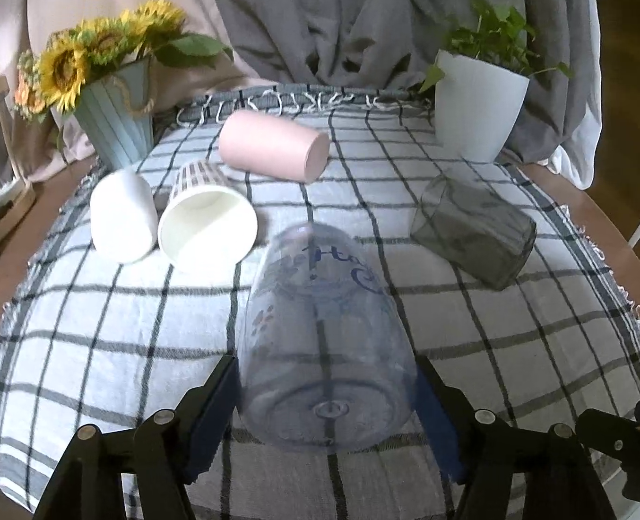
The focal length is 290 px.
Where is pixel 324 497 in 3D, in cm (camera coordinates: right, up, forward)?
(0.2, -11.9, 11.1)

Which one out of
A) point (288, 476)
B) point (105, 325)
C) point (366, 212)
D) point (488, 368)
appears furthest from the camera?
point (366, 212)

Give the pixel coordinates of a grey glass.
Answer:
[473,231]

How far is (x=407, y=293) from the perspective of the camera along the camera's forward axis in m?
0.203

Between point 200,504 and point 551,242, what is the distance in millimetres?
387

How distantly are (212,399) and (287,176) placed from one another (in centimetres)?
24.9

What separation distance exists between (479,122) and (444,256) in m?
0.247

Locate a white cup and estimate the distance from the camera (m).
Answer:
(120,215), 0.196 m

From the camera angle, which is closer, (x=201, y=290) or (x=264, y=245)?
(x=201, y=290)

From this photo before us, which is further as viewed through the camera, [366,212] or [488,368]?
[366,212]

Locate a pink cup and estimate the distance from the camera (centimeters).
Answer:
[274, 146], 27.3 centimeters

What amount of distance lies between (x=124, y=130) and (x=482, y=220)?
47.3 centimetres

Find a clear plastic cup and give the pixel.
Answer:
(321, 338)

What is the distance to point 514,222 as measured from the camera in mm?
185

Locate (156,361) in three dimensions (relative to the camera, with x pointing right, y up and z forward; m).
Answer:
(-0.110, -0.066, 0.163)

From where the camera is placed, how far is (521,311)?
0.620ft

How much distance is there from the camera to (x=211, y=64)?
1.287ft

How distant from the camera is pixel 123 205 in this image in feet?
0.652

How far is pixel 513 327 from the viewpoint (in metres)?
0.179

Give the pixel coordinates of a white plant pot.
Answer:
(479, 106)

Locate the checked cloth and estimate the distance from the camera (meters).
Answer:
[114,341], 0.171 meters

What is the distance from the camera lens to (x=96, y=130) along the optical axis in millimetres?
308

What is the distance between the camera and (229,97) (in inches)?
17.96
